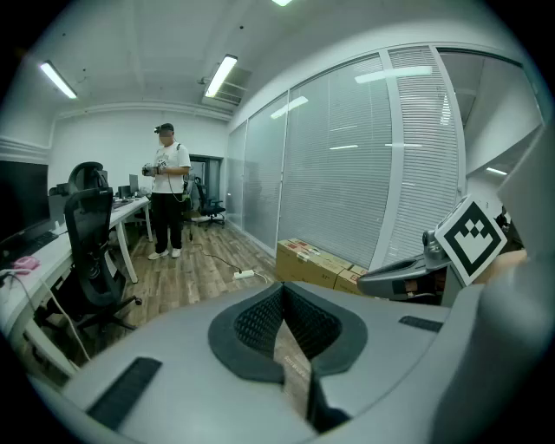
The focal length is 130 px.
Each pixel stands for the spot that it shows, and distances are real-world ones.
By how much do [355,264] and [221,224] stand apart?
2.899 meters

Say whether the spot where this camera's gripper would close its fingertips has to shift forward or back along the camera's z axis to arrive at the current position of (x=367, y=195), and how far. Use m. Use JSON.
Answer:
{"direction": "forward", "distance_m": 0.787}

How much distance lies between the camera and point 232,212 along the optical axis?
3.055 metres

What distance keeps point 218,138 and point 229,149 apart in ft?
1.822

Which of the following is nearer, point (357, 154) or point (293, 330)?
point (293, 330)

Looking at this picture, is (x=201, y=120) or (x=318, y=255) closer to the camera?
(x=318, y=255)

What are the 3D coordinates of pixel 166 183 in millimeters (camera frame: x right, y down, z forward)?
(-1382, -456, 1268)

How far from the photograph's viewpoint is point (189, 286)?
1106mm

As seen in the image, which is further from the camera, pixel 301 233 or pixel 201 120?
pixel 201 120

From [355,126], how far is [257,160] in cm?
152.5

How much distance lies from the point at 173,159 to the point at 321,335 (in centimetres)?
194.2

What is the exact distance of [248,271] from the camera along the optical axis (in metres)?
1.485

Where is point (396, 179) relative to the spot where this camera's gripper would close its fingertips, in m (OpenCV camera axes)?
(0.809, -0.346, 0.603)

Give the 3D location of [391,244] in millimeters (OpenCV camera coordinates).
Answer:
(819, 171, 782)

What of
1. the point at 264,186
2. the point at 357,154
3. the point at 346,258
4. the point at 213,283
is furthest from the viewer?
the point at 264,186

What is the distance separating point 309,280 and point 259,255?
1042mm

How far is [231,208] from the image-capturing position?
10.281ft

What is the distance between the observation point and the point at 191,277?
1.244m

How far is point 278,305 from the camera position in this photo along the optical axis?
9.4 cm

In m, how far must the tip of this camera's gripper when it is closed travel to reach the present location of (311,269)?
1.014

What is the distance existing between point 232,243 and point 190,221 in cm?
168.0

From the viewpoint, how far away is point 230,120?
2.905 meters

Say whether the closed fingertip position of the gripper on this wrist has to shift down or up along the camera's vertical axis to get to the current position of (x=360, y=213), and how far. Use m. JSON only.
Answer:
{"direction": "up", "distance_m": 0.110}

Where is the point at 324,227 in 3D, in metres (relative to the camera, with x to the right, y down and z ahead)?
(0.435, 0.066, 1.225)

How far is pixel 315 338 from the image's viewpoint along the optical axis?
0.218 feet

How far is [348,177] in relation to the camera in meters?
0.994

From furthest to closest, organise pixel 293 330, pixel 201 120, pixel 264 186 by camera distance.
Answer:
pixel 201 120, pixel 264 186, pixel 293 330
